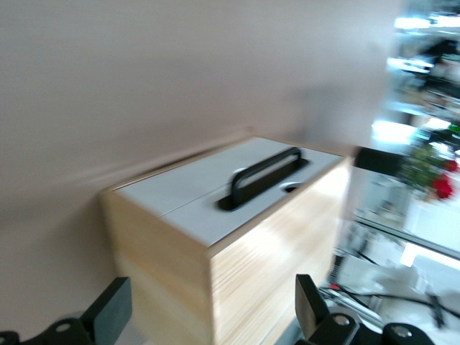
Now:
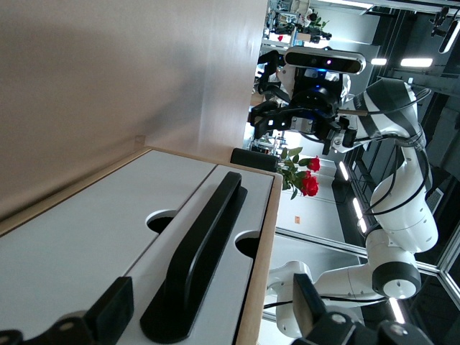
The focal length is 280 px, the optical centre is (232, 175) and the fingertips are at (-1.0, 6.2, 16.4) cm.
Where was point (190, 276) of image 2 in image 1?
[238, 185]
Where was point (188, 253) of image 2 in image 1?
[239, 176]
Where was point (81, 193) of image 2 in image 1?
[205, 158]
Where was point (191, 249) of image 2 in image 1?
[241, 174]
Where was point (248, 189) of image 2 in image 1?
[310, 161]
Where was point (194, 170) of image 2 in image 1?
[276, 148]
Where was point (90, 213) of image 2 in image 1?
[206, 166]
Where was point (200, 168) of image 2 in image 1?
[281, 147]
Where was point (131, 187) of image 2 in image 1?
[233, 156]
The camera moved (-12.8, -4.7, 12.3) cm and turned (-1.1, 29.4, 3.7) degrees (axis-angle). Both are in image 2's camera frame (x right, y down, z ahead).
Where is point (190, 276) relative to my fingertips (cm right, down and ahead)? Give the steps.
Match in image 1: (238, 185)
Lens distortion: small
Without the rotation = (238, 185) rotated by (1.1, -29.4, -3.7) degrees = (83, 185)
Shift in x = 83 - 190 = -107 px
Pixels from centre = 83 - 232 = -149 px
Depth = (focal length * move right - pixels from centre * move ahead) / shift = (280 * (-12.8) - (-149) * 12.3) / (-107) = (-3584 - (-1832.7)) / (-107) = -1751.3 / (-107) = 16.4 cm
Right of the camera = (x - centre x) * depth / focal length = (190 - 232) * 16.4 / 280 = -2.5 cm
Down from the camera = (y - centre y) * depth / focal length = (276 - 175) * 16.4 / 280 = 5.9 cm
From the fingertips = (right, down, depth) - fingertips = (-2.5, 5.9, 16.4) - (-1.0, 6.2, 16.4) = (-1.5, -0.3, 0.0) cm
Would closing now pinch that exact spot? yes
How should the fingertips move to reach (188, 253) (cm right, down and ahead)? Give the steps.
Match in image 1: (239, 176)
Lens distortion: small
Without the rotation = (239, 176) rotated by (1.1, -29.4, -3.7) degrees = (83, 175)
Shift in x = 83 - 188 = -105 px
Pixels from centre = 83 - 232 = -149 px
Depth = (focal length * move right - pixels from centre * move ahead) / shift = (280 * (-12.8) - (-149) * 12.3) / (-105) = (-3584 - (-1832.7)) / (-105) = -1751.3 / (-105) = 16.7 cm
Right of the camera = (x - centre x) * depth / focal length = (188 - 232) * 16.7 / 280 = -2.6 cm
Down from the camera = (y - centre y) * depth / focal length = (253 - 175) * 16.7 / 280 = 4.7 cm
From the fingertips = (right, down, depth) - fingertips = (-2.6, 4.7, 16.7) - (-1.0, 6.2, 16.4) = (-1.6, -1.5, 0.3) cm
Would closing now pinch that exact spot? maybe
